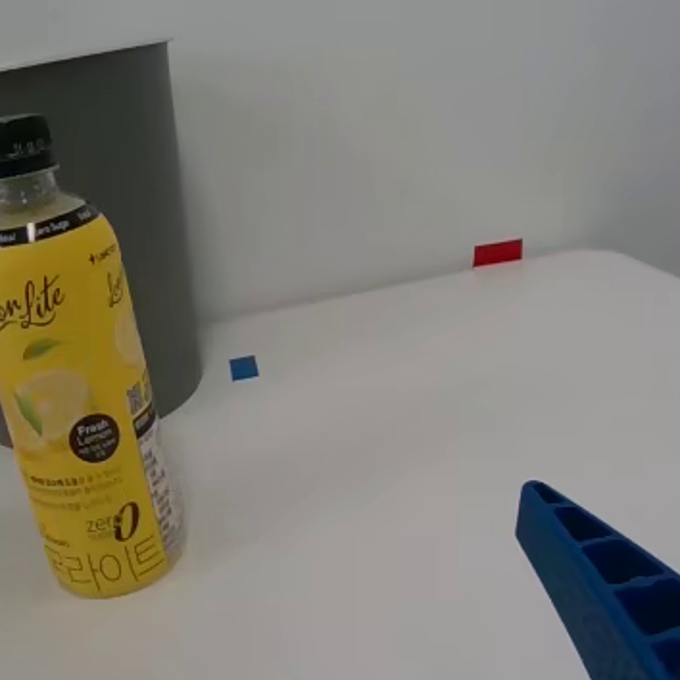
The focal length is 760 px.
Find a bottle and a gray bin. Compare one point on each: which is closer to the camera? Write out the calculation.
Bottle: at (50, 298), depth: about 28.4 cm
Gray bin: at (114, 131), depth: about 41.6 cm
Depths: 28.4 < 41.6
Answer: bottle
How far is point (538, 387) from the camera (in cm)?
44.5
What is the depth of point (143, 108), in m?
0.43
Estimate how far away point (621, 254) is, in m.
0.63
